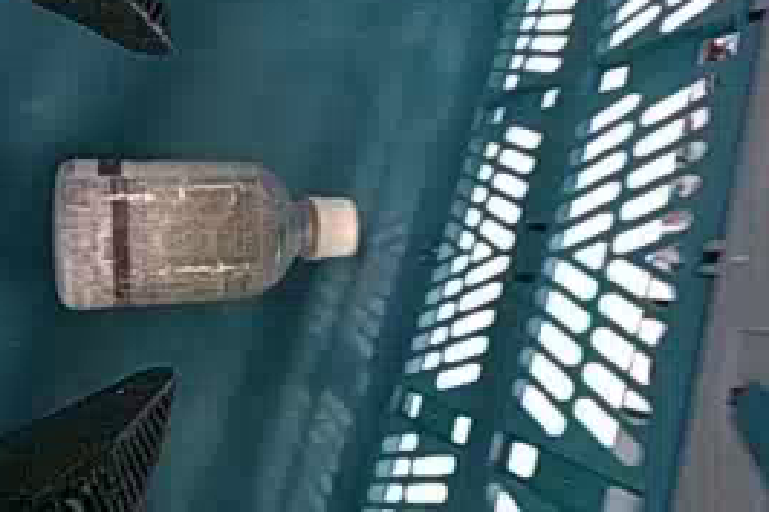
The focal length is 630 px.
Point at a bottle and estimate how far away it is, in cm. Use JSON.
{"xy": [177, 232], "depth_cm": 24.9}
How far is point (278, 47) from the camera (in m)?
0.348
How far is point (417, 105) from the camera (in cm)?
38.6
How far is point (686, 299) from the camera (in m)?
0.209
